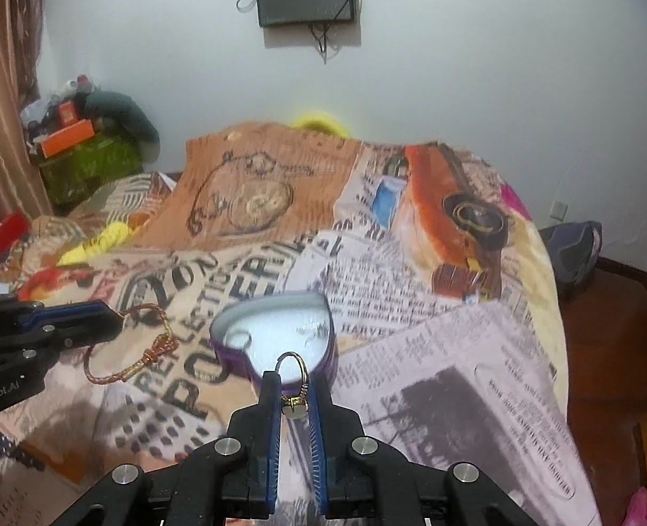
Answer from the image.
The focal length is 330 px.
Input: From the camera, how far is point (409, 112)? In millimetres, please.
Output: Approx. 1261 millimetres
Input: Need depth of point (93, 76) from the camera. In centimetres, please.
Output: Approx. 134.0 centimetres
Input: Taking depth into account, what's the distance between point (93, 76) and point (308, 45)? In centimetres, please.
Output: Approx. 127.4 centimetres
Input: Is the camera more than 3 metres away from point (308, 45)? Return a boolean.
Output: False
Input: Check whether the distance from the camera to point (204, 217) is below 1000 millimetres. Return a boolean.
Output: True
